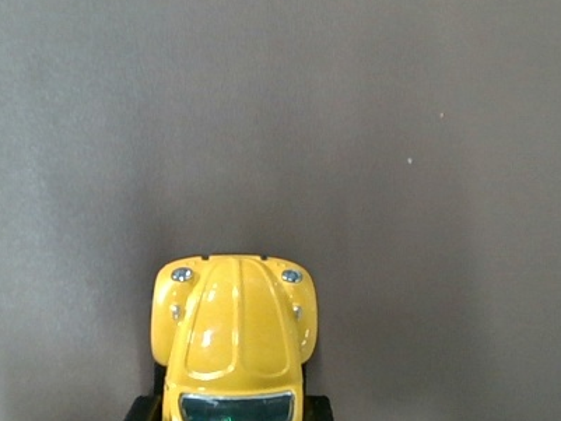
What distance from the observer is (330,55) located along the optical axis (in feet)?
0.57

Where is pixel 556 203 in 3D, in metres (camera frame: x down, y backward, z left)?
(-0.002, -0.188, -0.095)

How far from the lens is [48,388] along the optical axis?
15.9cm

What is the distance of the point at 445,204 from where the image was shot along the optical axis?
0.18 m

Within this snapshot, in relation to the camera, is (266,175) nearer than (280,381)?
No

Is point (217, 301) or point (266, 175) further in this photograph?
point (266, 175)

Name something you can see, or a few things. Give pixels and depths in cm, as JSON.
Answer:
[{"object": "car", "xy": [231, 367], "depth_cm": 13.9}]

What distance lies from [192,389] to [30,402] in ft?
0.19

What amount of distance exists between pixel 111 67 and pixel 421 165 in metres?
0.10

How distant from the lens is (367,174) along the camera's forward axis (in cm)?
17.6

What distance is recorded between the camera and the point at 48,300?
0.16 m

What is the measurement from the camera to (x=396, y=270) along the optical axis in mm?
178

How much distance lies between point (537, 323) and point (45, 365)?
0.16 meters

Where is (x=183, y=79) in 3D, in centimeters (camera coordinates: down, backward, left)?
(-4.0, -16.5, 3.0)

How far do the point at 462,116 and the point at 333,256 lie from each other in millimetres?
64

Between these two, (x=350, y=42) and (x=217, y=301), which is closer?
(x=217, y=301)

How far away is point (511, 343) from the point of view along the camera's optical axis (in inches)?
7.31

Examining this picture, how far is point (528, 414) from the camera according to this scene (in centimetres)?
18.7
